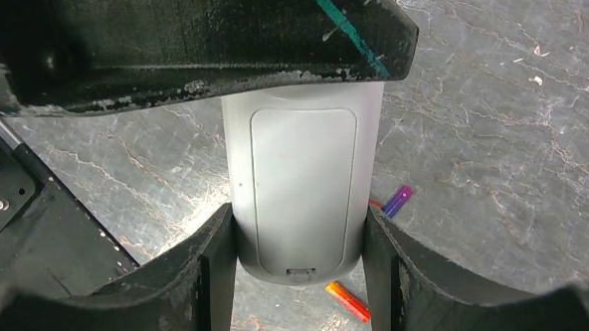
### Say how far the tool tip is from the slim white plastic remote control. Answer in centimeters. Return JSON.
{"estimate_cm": 4.9}

